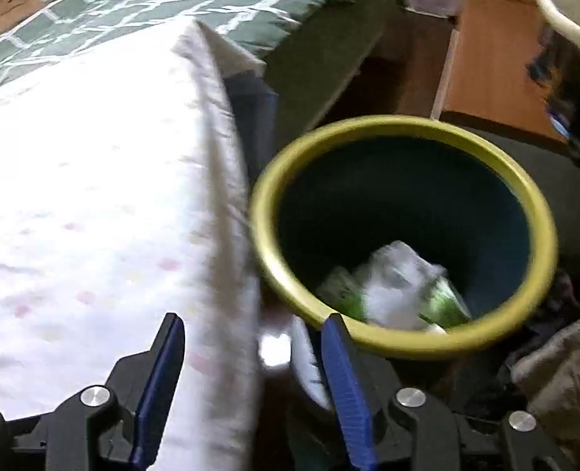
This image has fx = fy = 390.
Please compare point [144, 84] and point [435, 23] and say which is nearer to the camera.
point [144, 84]

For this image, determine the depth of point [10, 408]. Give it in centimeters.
14.8 centimeters

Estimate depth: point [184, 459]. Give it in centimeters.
13.4 centimeters

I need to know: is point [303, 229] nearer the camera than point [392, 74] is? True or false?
true

